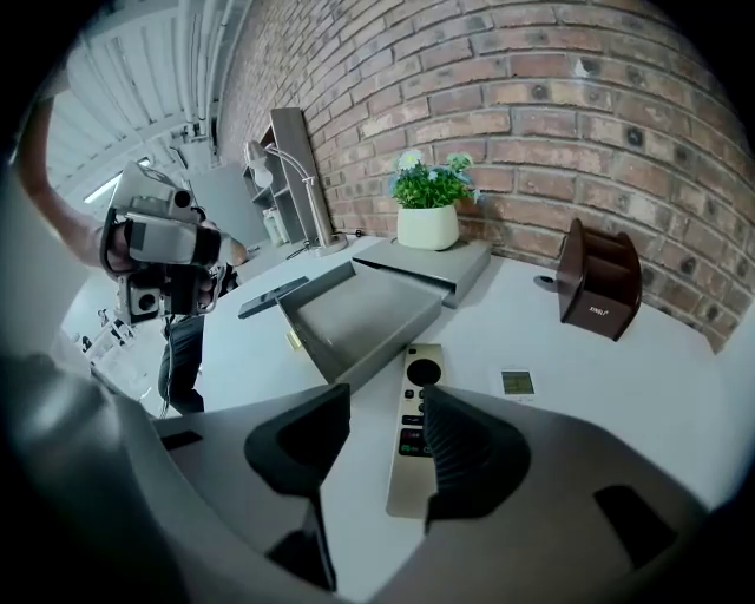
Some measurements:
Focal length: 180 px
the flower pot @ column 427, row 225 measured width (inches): 2.9
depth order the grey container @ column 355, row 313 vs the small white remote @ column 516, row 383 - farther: grey container
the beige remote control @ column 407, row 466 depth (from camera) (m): 0.108
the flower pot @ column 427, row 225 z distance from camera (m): 0.309
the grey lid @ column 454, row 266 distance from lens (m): 0.274
